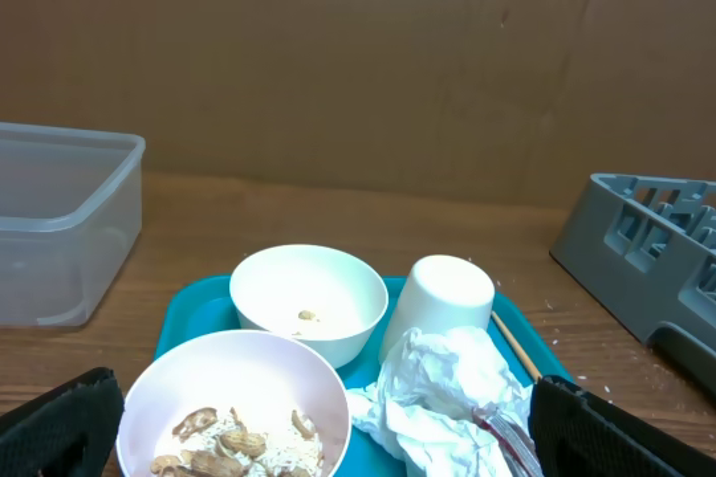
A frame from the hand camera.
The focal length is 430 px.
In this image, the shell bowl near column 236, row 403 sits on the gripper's left.
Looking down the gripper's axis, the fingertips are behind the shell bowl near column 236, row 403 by 12.6cm.
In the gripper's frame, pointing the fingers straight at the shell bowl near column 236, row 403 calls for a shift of 5.7cm to the left and 13.9cm down.
